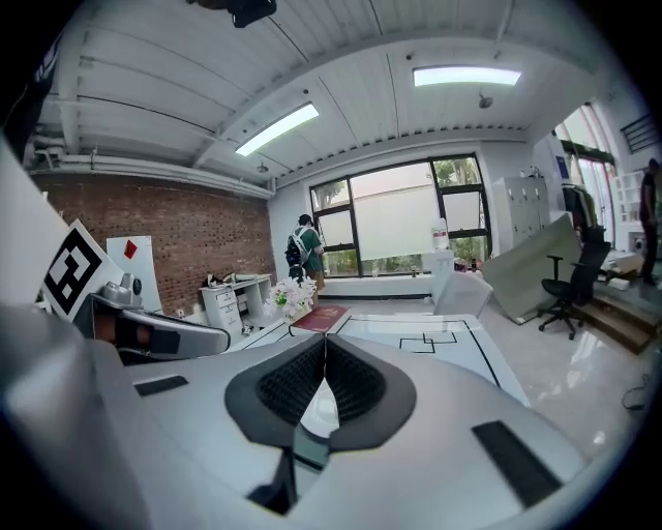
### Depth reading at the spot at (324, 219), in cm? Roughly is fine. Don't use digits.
three hundred fifty centimetres

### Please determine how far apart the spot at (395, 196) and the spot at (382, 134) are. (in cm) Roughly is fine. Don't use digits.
one hundred seventeen centimetres

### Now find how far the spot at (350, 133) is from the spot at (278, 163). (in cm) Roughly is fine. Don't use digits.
one hundred fifty-two centimetres

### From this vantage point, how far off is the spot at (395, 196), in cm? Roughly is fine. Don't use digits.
two hundred seventy-nine centimetres

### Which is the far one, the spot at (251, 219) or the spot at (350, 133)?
the spot at (251, 219)

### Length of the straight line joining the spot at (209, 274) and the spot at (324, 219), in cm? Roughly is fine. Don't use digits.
two hundred fifty-six centimetres

